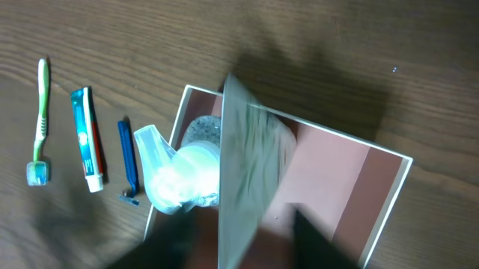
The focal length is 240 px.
<question>how far ahead along the gripper direction is the toothpaste tube seen at (x=82, y=97)
(in m) Return JSON.</question>
<answer>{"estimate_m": 0.256}</answer>
<question>how far ahead along the gripper direction is the green toothbrush seen at (x=37, y=167)
(in m) Return JSON.</question>
<answer>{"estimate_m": 0.237}</answer>
<question>sideways offset the green toothbrush seen at (x=37, y=167) vs gripper
(in m) Return JSON. Use signs: + is right.</question>
<answer>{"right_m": -0.305}</answer>
<question>How far does the toothpaste tube seen at (x=82, y=97) sit to either side of the jaws in m? Return JSON. Count right as positive.</question>
<answer>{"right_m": -0.219}</answer>
